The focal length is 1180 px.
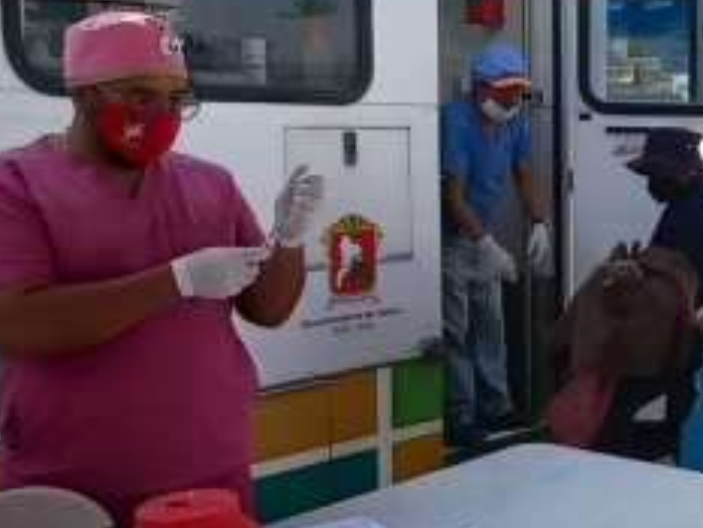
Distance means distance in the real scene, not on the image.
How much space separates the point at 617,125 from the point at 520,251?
0.85 m

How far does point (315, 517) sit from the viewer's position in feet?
7.49

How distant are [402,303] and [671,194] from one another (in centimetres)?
98

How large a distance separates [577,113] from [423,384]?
150 cm

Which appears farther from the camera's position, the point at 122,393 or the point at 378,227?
the point at 378,227

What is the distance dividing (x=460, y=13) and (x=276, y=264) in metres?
3.22

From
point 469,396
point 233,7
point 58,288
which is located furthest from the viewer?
point 469,396

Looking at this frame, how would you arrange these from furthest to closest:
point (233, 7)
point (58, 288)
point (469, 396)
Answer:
1. point (469, 396)
2. point (233, 7)
3. point (58, 288)

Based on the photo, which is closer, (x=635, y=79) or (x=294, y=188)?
(x=294, y=188)

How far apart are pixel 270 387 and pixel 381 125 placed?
3.08 feet

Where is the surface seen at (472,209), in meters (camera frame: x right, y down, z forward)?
(0.49, -0.22, 4.82)

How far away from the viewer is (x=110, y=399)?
7.15 ft

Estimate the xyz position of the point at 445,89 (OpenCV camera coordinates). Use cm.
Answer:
(43, -80, 539)

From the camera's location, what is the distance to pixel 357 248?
147 inches

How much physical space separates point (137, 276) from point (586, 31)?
10.4 feet

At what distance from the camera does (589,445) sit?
392cm

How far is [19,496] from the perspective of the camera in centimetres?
206

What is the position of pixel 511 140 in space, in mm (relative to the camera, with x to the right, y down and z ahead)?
(661, -514, 4896)

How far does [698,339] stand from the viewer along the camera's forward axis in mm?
4082

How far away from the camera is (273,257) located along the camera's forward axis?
7.67 ft

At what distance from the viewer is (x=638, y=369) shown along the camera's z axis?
382cm

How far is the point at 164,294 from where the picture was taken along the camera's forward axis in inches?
83.2

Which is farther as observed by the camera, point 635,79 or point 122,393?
point 635,79
